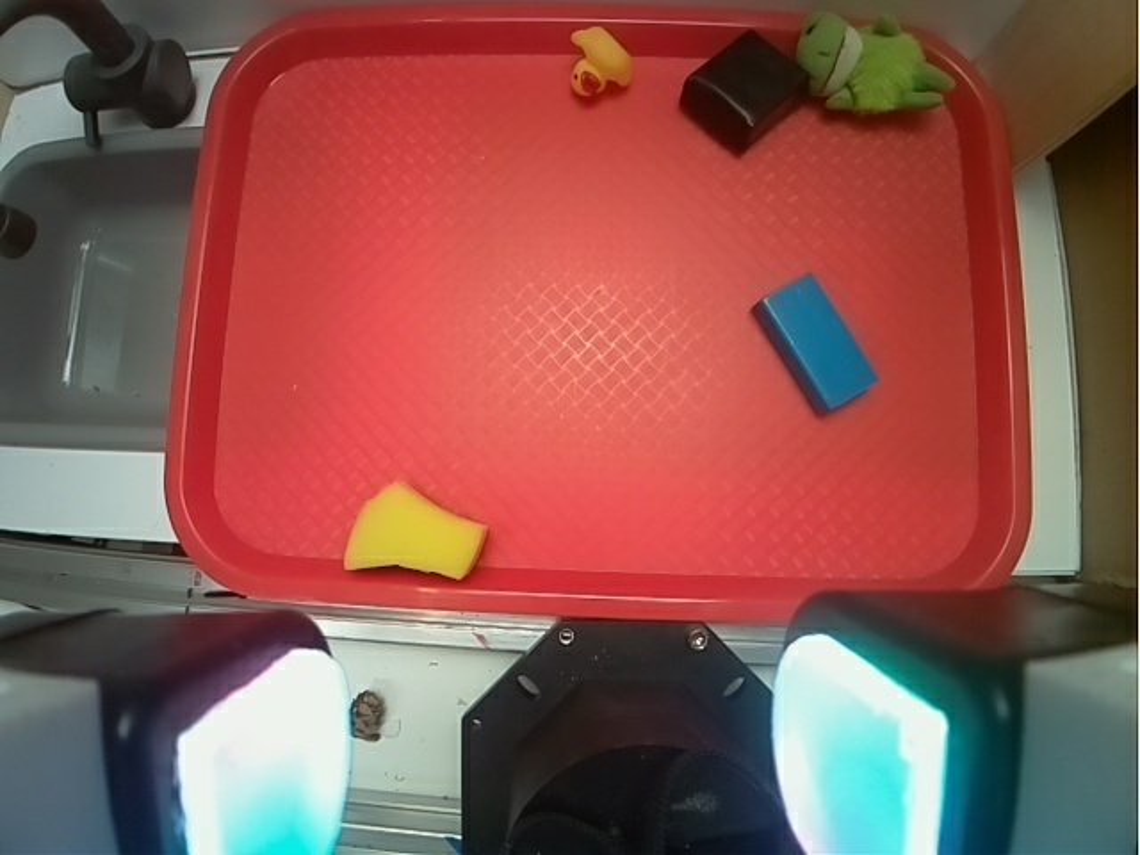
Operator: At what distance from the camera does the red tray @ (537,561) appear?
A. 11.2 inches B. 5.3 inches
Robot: A
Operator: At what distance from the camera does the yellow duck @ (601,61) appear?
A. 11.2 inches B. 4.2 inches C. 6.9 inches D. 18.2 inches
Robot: A
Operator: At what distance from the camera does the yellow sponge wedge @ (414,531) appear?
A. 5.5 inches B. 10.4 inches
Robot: B
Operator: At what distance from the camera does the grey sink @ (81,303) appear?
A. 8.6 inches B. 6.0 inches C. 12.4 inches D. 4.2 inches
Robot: C
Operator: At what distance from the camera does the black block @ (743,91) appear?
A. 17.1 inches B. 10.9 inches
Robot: B
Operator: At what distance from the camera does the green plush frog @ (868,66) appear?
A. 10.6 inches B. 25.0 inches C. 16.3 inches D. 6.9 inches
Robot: A
